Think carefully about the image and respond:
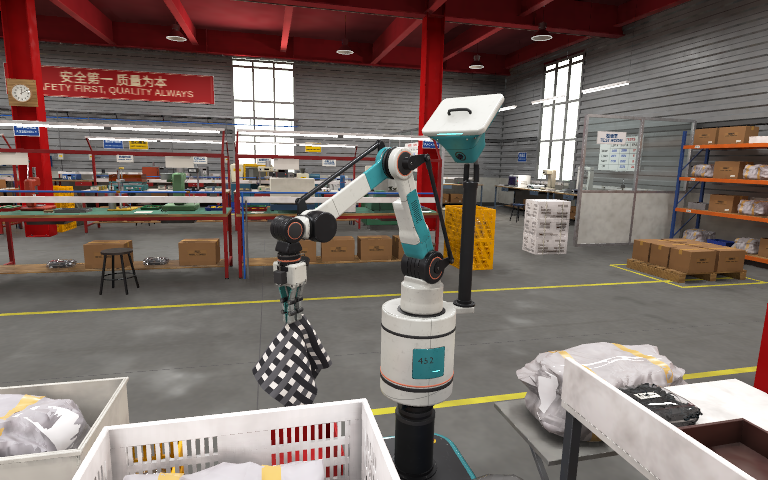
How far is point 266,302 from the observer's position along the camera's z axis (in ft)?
15.377

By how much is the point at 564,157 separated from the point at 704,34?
4.523m

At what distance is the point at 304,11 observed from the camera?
11073 millimetres

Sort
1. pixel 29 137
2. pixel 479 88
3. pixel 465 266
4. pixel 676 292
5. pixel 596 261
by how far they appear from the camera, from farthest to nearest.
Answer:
pixel 479 88 → pixel 29 137 → pixel 596 261 → pixel 676 292 → pixel 465 266

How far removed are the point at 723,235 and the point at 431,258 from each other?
28.593 feet

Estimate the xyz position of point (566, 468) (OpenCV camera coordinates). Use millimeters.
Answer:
(576, 721, 1443)

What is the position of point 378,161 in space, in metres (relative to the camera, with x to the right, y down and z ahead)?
(-0.018, -0.260, 1.514)

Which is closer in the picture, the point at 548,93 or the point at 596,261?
the point at 596,261

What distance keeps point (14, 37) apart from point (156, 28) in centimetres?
540.9

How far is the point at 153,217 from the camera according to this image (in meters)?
5.249

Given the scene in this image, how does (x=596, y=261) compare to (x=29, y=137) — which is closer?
(x=596, y=261)

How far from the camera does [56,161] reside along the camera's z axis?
12.675m

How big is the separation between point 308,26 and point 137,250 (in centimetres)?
805.6

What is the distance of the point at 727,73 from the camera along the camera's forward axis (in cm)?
799.1

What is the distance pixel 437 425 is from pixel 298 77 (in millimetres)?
13044

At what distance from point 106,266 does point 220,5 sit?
26.416 ft

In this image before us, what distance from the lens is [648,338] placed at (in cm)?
392.9

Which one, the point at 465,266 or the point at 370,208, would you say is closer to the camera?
the point at 465,266

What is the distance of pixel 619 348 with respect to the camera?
184.7cm

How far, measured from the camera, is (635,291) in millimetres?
5413

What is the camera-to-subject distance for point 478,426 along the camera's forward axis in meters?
2.554

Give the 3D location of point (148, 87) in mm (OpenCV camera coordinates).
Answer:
(-6635, -4297, 12879)

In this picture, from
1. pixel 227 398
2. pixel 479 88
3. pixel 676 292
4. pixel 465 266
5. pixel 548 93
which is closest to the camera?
pixel 465 266
